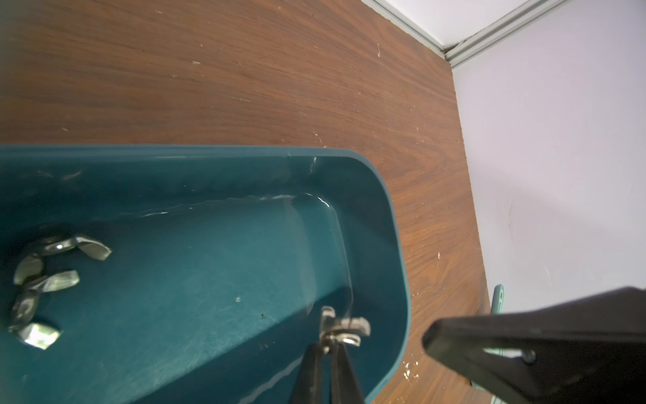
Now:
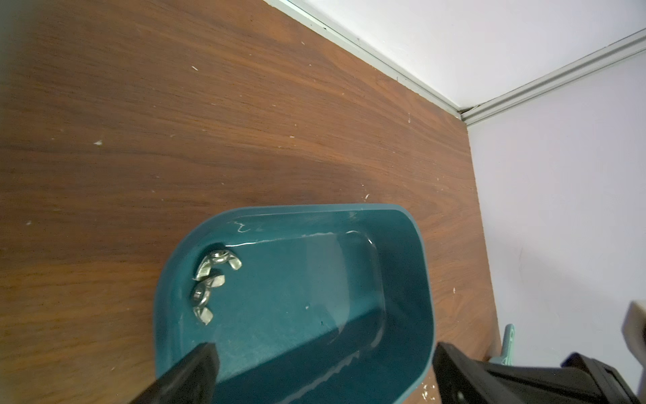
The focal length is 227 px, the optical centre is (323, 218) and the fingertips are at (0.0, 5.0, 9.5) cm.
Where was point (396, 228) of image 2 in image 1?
[355, 184]
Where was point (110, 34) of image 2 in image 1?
out of view
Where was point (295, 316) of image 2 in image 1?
[219, 312]
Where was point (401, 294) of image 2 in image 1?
[370, 268]
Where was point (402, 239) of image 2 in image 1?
[366, 199]
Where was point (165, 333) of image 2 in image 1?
out of view
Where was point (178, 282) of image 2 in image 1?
out of view
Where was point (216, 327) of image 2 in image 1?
[72, 347]
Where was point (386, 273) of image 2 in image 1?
[350, 244]
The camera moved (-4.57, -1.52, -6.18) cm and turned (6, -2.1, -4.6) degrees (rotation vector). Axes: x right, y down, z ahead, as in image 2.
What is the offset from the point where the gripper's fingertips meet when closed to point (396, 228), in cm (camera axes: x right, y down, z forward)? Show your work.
Same point in image 1: (355, 184)
Lens distortion: small
With the camera's turn undone = (355, 184) rotated by (-6, 2.1, 4.6) degrees = (365, 211)
Parallax in x = 365 - 396 = -31 px
Pixels from centre = 365 - 323 = 42 px
Depth = (focal length * move right - pixels from centre * move ahead) / parallax = (227 * (-4.57) - 42 * (-6.18)) / (-31) = (-1037.39 - (-259.56)) / (-31) = -777.83 / (-31) = 25.1 cm
Right of the camera = (x - centre x) * depth / focal length = (396 - 323) * 25.1 / 227 = 8.1 cm
Down from the camera = (y - centre y) * depth / focal length = (228 - 218) * 25.1 / 227 = 1.1 cm
From the fingertips = (right, down, depth) - fingertips = (8.1, 1.1, 25.1) - (0.0, 5.0, 9.5) = (8.1, -3.9, 15.6) cm
Is that point where the fingertips would close? no
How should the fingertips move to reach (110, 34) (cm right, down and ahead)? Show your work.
Same point in image 1: out of view, so can't triangulate
Depth ≈ 16.0 cm
Right of the camera ≈ -15.0 cm
Down from the camera ≈ -12.2 cm
From the fingertips = (right, down, depth) - fingertips = (-15.0, -12.2, 16.0) - (0.0, 5.0, 9.5) = (-15.0, -17.2, 6.5) cm
Is that point where the fingertips would close? no
